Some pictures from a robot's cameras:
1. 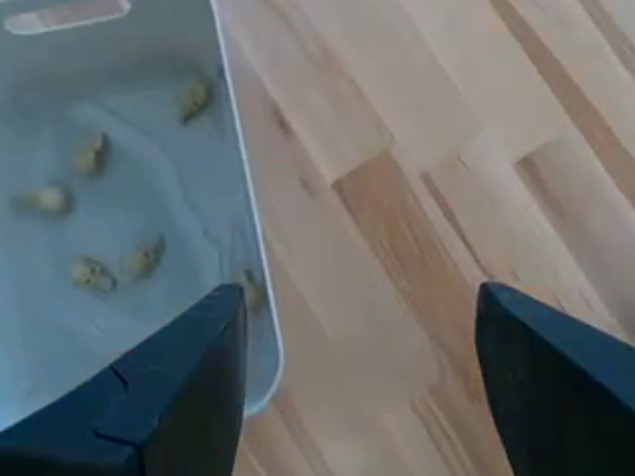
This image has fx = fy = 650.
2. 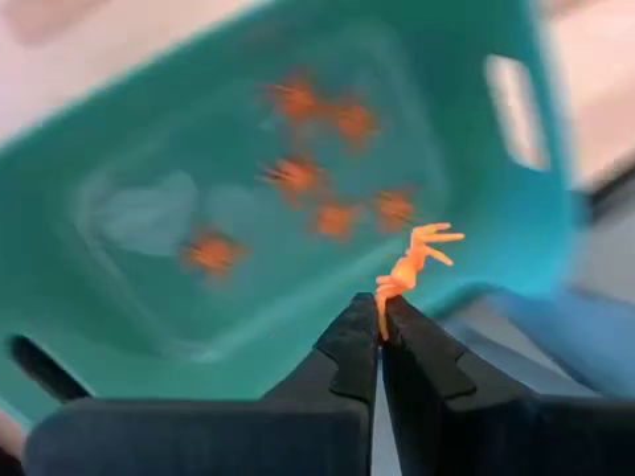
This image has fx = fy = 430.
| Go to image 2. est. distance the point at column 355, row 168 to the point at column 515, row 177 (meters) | 0.08 |
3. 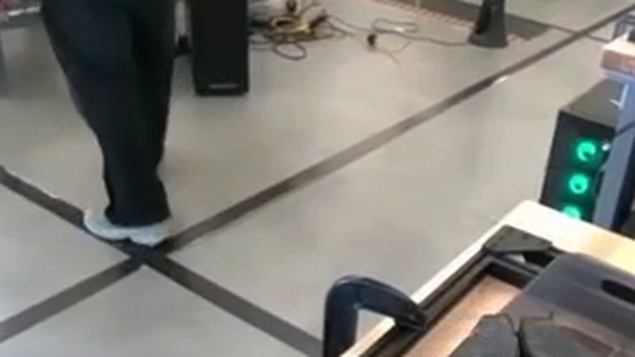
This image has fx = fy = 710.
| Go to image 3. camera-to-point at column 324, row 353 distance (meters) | 0.70 |
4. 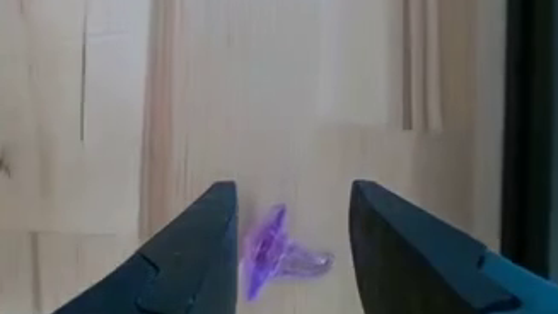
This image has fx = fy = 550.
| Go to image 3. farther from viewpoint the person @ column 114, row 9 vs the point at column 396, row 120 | point at column 396, row 120 |
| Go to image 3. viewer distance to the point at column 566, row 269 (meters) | 0.67 |
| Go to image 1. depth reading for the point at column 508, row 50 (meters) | 0.36 |
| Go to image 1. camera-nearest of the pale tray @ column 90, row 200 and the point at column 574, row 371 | point at column 574, row 371 |
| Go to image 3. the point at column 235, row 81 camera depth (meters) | 3.48 |
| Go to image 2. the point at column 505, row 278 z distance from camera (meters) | 0.19 |
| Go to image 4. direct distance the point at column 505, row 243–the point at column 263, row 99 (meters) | 0.08 |
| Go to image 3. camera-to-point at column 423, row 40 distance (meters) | 4.37 |
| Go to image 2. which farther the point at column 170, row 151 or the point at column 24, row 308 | point at column 170, row 151 |
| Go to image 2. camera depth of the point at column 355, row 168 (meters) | 0.22 |
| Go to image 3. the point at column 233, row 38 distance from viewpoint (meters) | 3.36 |
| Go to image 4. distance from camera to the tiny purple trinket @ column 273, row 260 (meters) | 0.15 |
